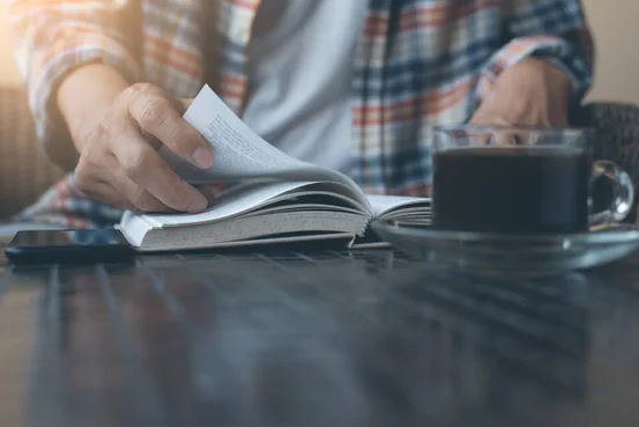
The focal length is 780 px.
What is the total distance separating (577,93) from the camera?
3.70ft

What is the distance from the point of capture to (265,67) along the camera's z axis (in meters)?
1.13

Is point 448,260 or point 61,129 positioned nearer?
point 448,260

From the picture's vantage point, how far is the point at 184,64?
3.65ft

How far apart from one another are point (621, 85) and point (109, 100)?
5.69 ft

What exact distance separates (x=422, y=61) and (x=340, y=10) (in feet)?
0.48

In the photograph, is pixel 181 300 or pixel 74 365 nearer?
pixel 74 365

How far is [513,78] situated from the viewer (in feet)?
3.49

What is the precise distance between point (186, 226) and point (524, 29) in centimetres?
77

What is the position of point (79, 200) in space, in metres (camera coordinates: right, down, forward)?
(-0.35, -0.02, 1.14)

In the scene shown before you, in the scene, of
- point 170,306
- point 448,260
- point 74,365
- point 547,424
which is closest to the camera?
point 547,424

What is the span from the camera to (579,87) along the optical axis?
112 centimetres

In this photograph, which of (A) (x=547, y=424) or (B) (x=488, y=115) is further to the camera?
(B) (x=488, y=115)

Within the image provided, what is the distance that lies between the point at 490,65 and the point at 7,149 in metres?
1.15

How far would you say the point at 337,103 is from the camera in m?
1.17

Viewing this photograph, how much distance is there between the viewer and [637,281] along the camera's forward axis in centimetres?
49

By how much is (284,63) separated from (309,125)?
0.10 m

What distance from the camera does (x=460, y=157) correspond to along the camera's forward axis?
0.55 m

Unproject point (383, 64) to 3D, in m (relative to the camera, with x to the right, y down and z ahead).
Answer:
(0.09, -0.22, 1.14)

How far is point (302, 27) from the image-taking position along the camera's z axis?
114cm

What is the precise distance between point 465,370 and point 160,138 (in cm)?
46

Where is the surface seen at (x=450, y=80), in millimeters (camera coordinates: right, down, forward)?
(200, -204, 1195)

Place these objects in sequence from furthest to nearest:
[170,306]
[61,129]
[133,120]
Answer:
[61,129] → [133,120] → [170,306]
